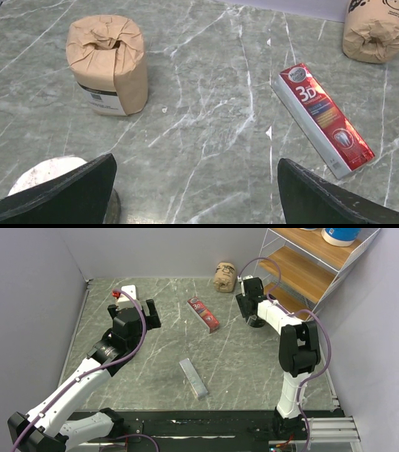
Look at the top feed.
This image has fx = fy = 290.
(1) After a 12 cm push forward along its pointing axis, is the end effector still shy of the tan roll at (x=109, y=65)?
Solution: yes
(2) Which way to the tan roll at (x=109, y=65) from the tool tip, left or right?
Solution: left
